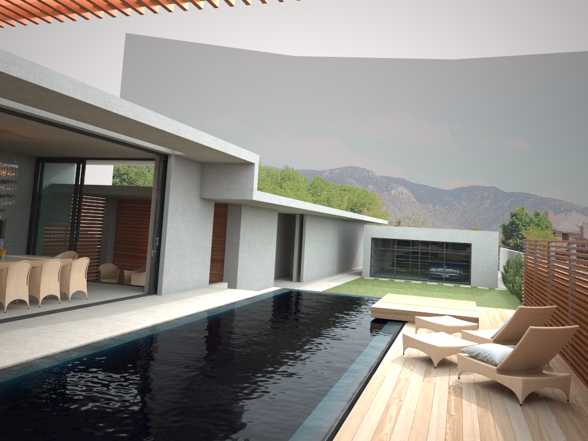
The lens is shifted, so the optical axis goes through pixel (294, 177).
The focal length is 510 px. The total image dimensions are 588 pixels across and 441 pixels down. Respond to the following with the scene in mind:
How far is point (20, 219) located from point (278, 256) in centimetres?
1201

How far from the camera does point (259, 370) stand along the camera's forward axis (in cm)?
605

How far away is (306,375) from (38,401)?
282 cm

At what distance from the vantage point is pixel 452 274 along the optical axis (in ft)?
85.4

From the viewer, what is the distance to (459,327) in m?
8.22

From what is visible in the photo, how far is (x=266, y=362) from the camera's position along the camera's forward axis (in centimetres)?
640

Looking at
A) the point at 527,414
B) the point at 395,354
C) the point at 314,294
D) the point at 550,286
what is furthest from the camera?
the point at 314,294

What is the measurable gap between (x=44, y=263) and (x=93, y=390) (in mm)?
5012

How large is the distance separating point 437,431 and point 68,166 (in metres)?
12.2

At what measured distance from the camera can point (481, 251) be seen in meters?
25.6

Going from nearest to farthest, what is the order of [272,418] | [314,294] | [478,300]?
[272,418] → [314,294] → [478,300]

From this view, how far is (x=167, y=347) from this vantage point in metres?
6.92

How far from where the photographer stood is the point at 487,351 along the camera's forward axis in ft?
19.2

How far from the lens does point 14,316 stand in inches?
324

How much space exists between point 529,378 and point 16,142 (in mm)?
10966

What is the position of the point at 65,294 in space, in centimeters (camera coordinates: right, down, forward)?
(-472, 242, 1049)

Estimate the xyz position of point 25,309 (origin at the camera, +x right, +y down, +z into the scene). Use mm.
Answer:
(-4701, 2299, 8886)

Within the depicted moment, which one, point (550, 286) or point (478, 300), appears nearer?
point (550, 286)

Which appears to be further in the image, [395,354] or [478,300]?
[478,300]

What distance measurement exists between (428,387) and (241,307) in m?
5.54

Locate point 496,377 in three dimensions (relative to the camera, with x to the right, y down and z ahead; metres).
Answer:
(2.23, 2.19, 5.57)

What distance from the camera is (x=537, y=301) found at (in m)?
10.0

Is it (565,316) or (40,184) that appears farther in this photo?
(40,184)
